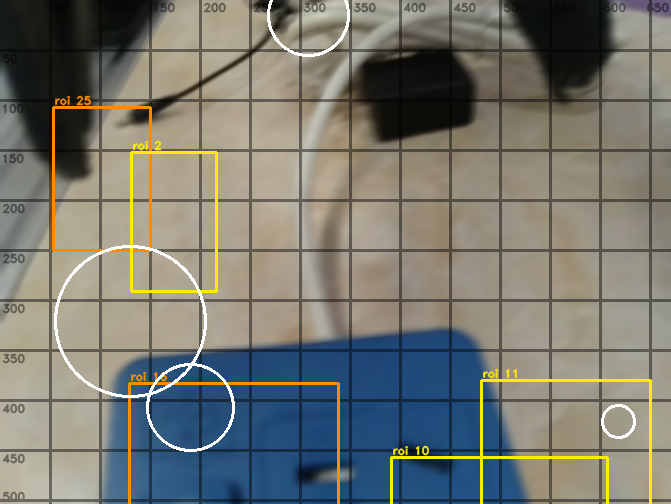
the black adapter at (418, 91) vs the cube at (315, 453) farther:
the black adapter
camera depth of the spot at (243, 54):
13.7 in
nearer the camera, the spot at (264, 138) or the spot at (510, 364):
the spot at (510, 364)
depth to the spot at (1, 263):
10.4 in
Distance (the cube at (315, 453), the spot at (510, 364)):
5.7 in
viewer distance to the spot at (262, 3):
14.4 in
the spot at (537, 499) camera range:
7.0 in
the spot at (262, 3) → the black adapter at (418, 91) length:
5.7 in
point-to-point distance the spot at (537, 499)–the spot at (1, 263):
9.7 in
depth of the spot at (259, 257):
9.9 in
